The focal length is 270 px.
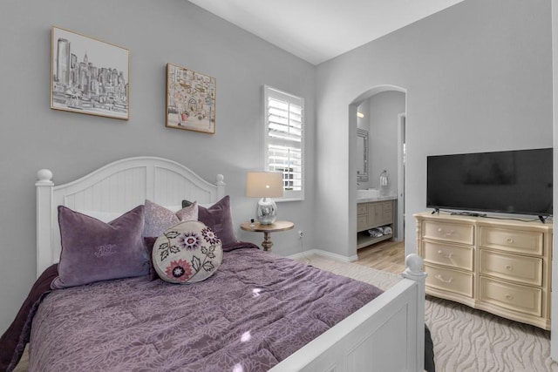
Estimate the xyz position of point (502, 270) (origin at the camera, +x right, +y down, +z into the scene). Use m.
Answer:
(1.78, 0.67, 2.17)

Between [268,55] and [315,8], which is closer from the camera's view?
[315,8]

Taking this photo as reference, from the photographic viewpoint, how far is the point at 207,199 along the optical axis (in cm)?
273

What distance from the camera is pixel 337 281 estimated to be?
149 centimetres

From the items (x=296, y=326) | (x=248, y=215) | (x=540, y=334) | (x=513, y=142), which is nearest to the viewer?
(x=296, y=326)

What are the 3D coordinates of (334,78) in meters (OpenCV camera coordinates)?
(0.79, -1.52, 3.89)

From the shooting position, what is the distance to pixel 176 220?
1960 mm

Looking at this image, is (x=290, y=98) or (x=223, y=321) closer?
(x=223, y=321)

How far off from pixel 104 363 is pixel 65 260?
2.97ft

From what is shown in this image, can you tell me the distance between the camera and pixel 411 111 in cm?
308

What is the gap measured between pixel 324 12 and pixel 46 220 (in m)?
3.08

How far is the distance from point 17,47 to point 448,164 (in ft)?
11.8

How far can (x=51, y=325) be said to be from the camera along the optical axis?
3.66 ft

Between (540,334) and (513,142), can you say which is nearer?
(540,334)

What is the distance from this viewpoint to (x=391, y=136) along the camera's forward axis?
523 centimetres

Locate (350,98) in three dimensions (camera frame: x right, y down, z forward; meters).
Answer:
(0.96, -1.18, 3.69)

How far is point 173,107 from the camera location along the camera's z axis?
8.36ft

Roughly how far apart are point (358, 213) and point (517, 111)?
243cm

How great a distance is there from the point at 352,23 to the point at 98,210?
3135 millimetres

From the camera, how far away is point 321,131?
404 cm

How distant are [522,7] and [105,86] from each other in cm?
358

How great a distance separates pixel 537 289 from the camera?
6.63ft

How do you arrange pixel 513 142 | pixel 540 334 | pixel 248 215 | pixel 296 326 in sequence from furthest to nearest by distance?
pixel 248 215 → pixel 513 142 → pixel 540 334 → pixel 296 326
